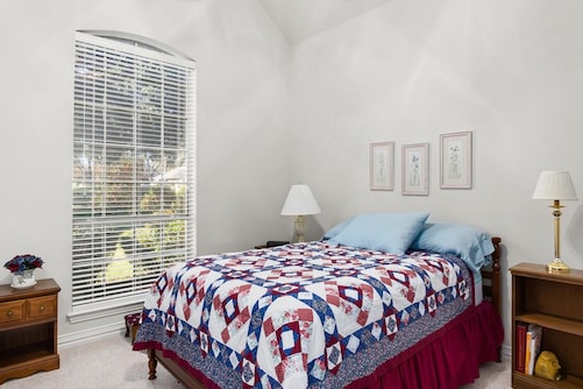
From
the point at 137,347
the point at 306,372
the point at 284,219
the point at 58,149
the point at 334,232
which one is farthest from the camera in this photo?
the point at 284,219

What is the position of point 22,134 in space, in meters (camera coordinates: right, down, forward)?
(-2.03, -0.45, 2.83)

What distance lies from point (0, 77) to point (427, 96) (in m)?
3.40

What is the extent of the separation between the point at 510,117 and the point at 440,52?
832 millimetres

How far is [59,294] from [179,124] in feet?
6.07

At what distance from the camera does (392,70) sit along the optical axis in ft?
12.1

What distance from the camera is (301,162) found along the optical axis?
4.61m

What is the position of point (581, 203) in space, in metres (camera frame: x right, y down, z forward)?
(1.95, 0.06, 2.63)

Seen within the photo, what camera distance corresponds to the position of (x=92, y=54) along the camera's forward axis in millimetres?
3211

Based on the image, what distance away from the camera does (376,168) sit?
381 centimetres

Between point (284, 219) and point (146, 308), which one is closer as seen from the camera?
point (146, 308)

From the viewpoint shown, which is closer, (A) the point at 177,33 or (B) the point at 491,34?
(B) the point at 491,34

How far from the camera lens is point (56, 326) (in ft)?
8.76

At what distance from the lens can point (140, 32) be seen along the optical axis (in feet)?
11.3

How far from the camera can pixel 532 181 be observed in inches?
112

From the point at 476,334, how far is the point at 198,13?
148 inches

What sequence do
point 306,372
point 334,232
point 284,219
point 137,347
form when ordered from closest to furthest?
point 306,372 → point 137,347 → point 334,232 → point 284,219

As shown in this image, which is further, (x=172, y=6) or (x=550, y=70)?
(x=172, y=6)

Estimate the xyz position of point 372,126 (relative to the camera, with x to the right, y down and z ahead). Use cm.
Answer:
(82, -69, 386)

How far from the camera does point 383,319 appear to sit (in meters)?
1.97

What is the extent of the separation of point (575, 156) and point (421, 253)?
1.21 metres

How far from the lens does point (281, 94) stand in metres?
4.66

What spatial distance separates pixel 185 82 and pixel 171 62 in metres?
0.23
